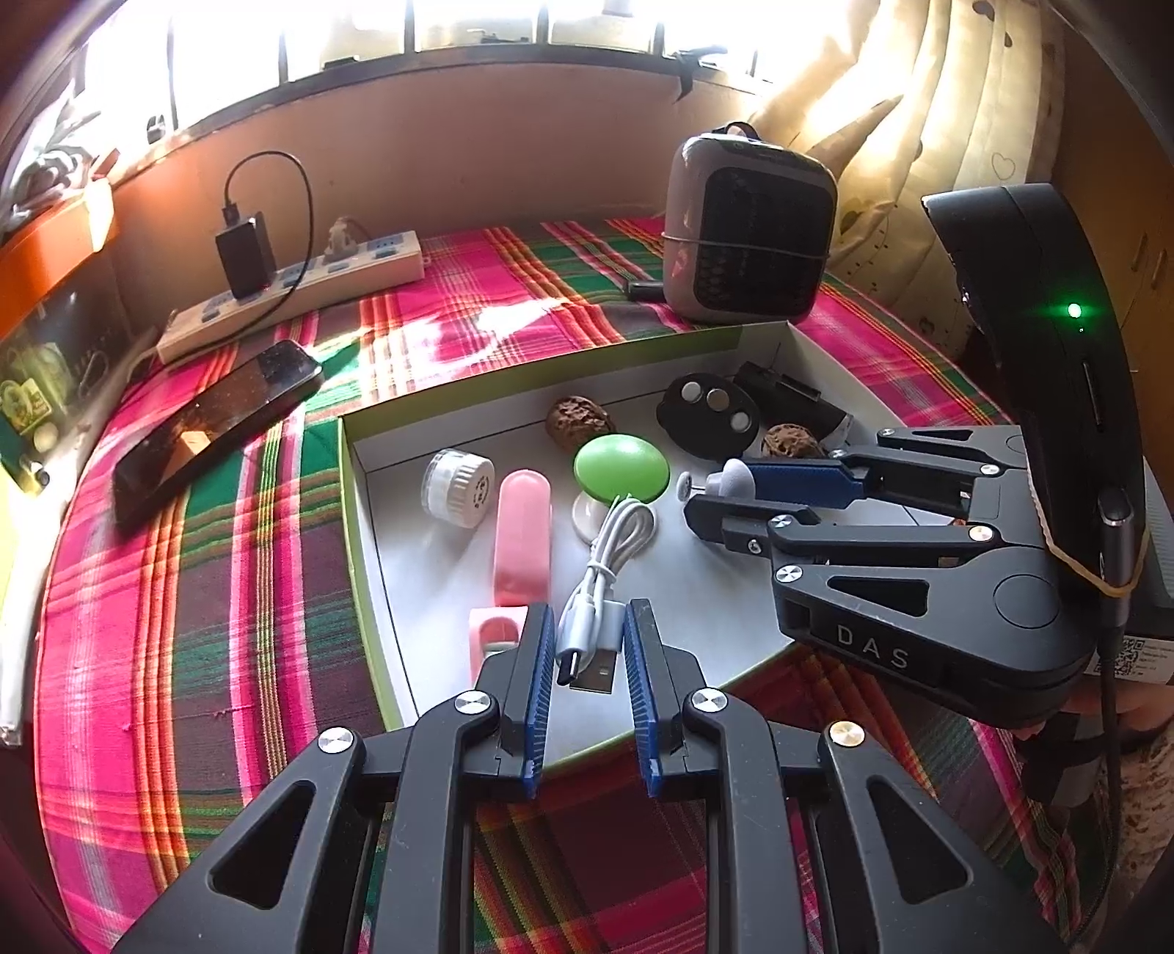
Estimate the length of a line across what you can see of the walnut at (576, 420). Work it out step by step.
Physical size ≈ 2.4 cm
Endpoints: (550, 435), (602, 407)
Apparent size = √((602 − 550)² + (435 − 407)²) = 59 px
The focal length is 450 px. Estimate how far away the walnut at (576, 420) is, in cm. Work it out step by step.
Depth = focal length × physical size ÷ apparent size = 450 × 2.4 ÷ 59 = 18.3 cm
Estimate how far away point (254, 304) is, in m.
0.265
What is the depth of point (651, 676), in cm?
8.6
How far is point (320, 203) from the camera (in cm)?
34.2
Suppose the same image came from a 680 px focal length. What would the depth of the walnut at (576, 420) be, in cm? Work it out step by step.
Depth = focal length × physical size ÷ apparent size = 680 × 2.4 ÷ 59 = 27.7 cm
